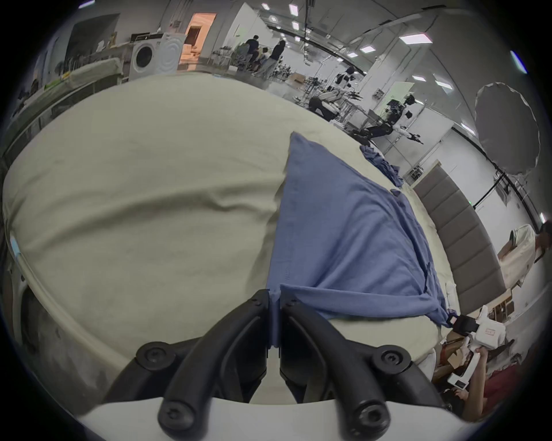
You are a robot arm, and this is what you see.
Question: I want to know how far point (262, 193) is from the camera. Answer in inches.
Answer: 8.4 inches

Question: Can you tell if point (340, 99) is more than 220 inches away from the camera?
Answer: No

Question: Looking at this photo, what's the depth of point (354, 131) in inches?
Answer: 91.9 inches

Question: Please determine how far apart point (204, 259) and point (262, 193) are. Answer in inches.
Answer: 4.5 inches

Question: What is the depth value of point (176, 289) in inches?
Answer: 4.3 inches

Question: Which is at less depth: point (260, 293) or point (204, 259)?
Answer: Point (260, 293)

